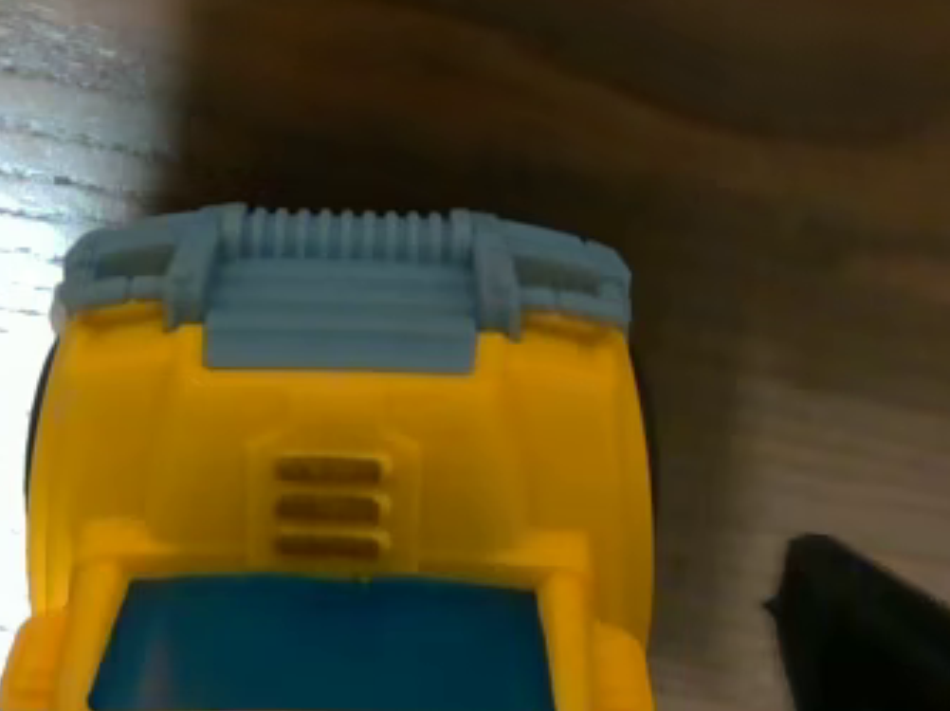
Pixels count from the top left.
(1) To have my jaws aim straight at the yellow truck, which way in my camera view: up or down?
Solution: Up.
